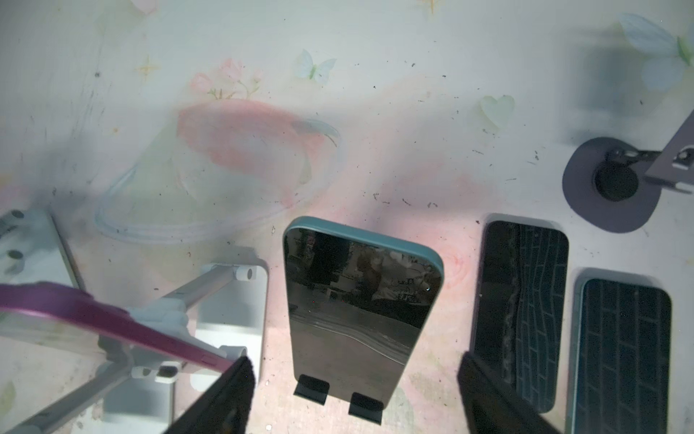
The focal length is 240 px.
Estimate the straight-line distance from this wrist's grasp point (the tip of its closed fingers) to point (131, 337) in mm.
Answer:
92

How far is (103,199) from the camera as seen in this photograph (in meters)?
0.271

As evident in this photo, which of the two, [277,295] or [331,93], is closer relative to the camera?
[277,295]

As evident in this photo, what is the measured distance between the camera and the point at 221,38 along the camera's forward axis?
0.286 m

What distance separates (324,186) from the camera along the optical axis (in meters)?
0.253

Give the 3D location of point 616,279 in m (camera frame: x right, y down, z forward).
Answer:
(0.244, 0.046, 0.223)

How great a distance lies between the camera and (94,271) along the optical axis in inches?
10.23

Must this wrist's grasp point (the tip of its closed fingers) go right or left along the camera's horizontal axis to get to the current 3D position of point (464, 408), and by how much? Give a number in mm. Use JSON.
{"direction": "right", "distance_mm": 42}

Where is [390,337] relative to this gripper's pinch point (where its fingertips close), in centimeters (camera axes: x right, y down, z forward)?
(2.1, 0.6, 3.6)

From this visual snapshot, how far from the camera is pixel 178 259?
25.5cm

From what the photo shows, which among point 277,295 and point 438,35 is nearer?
point 277,295

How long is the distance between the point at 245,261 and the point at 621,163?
14.85 inches

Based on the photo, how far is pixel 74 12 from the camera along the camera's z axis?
309 mm

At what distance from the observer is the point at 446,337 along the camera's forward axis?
0.226 m

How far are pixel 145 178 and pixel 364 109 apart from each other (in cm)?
25.2

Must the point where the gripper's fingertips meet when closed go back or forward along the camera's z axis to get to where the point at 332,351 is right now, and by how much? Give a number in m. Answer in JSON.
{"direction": "forward", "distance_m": 0.062}

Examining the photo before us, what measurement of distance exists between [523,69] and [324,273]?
11.56 inches

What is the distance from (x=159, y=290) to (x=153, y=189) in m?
0.103

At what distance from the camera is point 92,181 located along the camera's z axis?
0.275 meters

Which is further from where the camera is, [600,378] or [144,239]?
[144,239]

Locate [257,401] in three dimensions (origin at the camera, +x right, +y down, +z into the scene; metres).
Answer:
(-0.088, 0.155, 0.230)

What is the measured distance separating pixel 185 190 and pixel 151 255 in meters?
0.072

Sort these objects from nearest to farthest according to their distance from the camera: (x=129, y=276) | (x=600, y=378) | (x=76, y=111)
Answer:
(x=600, y=378) → (x=129, y=276) → (x=76, y=111)

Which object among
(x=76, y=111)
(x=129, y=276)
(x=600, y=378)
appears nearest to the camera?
(x=600, y=378)

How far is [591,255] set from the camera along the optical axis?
0.744 feet

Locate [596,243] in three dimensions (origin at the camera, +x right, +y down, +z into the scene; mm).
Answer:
(231, 16, 228)

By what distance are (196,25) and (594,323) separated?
0.506 meters
